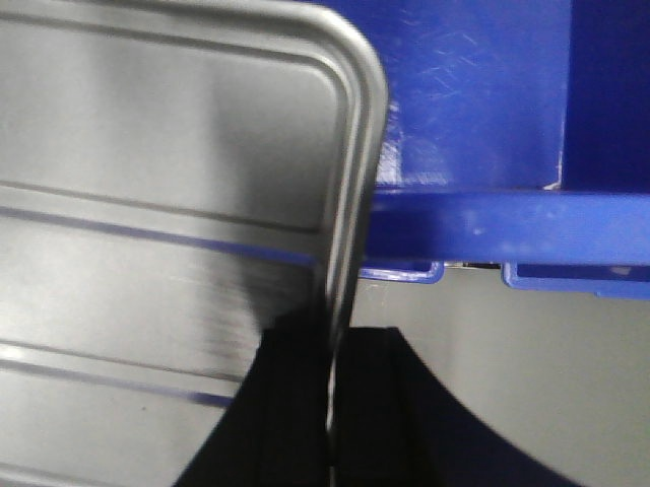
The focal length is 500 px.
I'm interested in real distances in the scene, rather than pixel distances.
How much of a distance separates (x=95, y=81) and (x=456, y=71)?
0.23m

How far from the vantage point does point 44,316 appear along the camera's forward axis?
120mm

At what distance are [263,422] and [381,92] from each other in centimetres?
6.3

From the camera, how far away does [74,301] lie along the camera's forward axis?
4.64 inches

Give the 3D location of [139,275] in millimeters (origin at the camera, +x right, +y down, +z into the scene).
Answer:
(-43, 11, 119)

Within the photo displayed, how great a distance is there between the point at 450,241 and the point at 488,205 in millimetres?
12

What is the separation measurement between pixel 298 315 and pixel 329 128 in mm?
43

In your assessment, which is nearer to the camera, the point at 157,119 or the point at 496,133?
the point at 157,119

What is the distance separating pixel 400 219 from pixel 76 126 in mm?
76

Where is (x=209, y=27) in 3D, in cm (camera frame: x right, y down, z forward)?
(-2.3, -4.0, 10.2)

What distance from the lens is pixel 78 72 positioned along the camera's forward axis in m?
0.11

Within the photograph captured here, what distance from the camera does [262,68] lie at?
0.10 metres

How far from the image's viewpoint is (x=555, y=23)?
0.29m

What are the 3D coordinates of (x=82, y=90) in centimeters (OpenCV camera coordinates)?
(-5.2, -3.0, 11.0)

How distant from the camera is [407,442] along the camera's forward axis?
7.4 centimetres

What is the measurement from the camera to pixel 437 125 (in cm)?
29.1

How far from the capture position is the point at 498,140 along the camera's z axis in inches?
11.48

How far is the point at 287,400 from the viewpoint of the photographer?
82 millimetres

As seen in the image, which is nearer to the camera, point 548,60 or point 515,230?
point 515,230

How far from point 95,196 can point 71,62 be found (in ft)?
0.10

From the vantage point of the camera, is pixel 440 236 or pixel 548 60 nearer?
pixel 440 236
